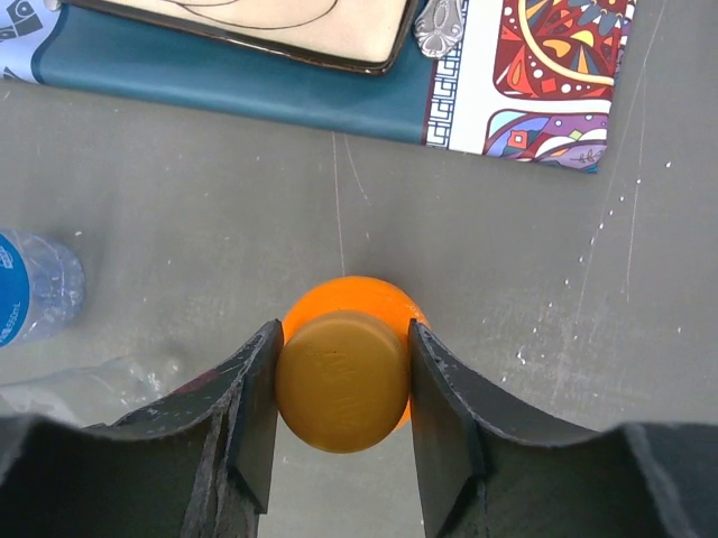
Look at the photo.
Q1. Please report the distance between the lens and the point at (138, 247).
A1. Roughly 262 mm.

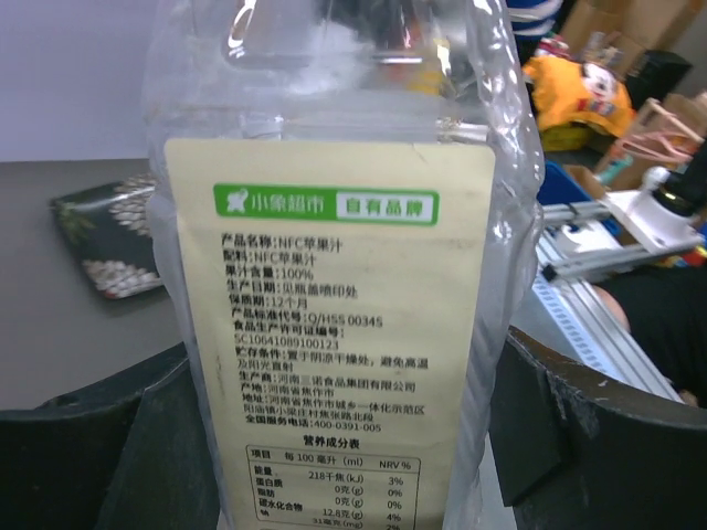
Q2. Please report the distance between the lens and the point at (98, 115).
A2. Roughly 636 mm.

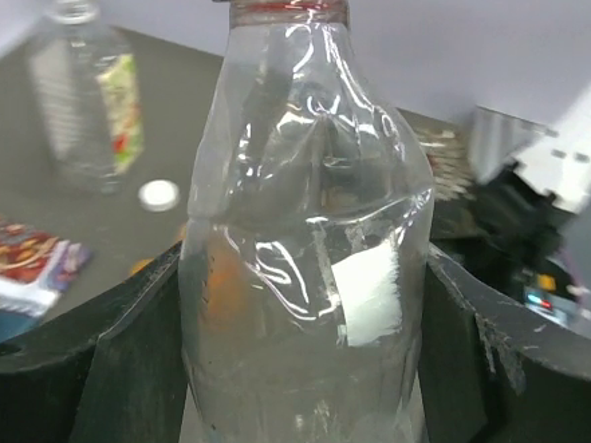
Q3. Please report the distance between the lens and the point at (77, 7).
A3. Roughly 486 mm.

